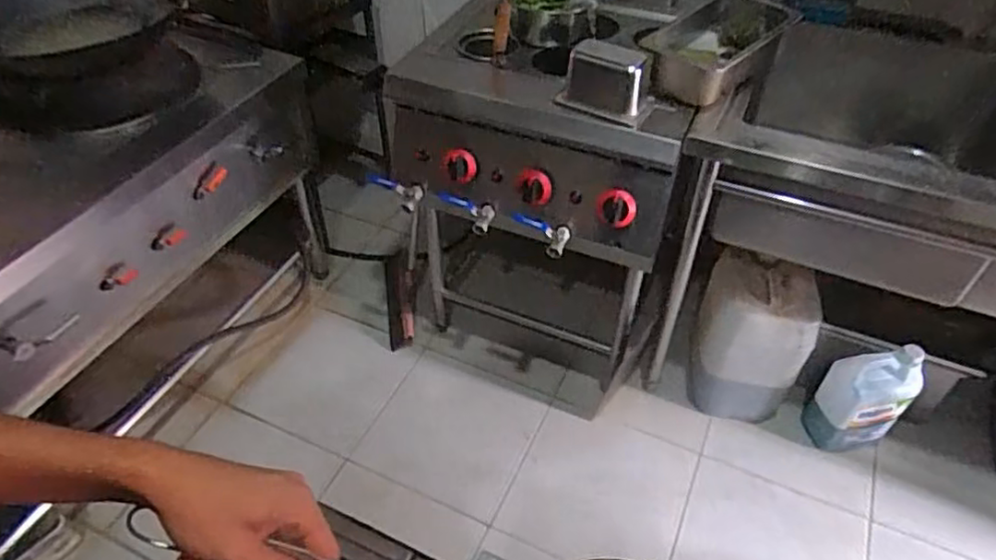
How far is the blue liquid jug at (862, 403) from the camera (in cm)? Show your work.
Edge pixels: (813, 394), (920, 394)
Actual size ~ 25.8 cm
Apparent size = 920 - 813 = 107 px
Focal length ~ 650 px
Depth = focal length * actual size / apparent size = 650 * 25.8 / 107 = 156.7 cm
